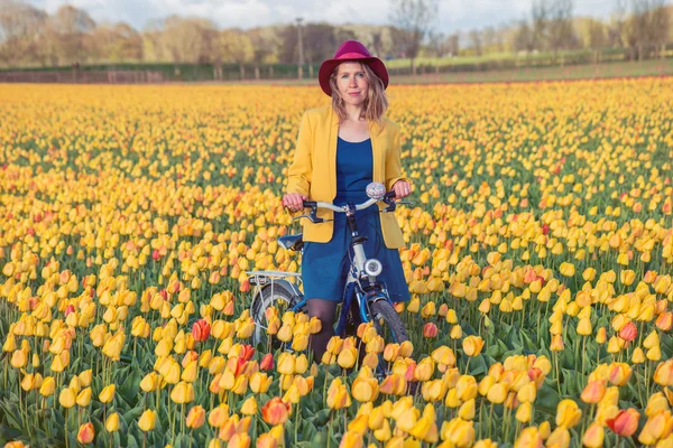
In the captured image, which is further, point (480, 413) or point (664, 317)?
point (664, 317)

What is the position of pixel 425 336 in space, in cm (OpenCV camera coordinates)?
(48, 61, 393)

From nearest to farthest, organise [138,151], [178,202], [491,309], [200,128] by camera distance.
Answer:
1. [491,309]
2. [178,202]
3. [138,151]
4. [200,128]

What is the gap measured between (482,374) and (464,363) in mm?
114

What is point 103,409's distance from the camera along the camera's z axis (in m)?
3.12

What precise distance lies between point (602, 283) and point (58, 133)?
587 inches

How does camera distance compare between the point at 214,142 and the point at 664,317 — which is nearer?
the point at 664,317

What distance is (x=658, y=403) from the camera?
7.79ft

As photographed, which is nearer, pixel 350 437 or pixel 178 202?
pixel 350 437

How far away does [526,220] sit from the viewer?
20.8 feet

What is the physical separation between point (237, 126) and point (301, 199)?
14.4m

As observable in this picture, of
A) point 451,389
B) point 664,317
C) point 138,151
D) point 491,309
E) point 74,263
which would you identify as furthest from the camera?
point 138,151

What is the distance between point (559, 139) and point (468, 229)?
27.1 feet

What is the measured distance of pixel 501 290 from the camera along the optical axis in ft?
13.7

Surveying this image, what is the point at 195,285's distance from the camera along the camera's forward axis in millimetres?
4605

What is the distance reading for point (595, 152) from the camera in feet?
36.3

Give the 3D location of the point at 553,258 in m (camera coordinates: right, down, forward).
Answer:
(1.72, 0.27, 5.74)

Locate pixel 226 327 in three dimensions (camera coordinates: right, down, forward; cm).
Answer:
(-51, 48, 334)

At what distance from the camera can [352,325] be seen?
421cm

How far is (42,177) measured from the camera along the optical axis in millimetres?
9562

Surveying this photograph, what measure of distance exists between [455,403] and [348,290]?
4.14 ft

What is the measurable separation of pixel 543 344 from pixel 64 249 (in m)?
4.46

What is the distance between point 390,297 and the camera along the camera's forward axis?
12.4ft
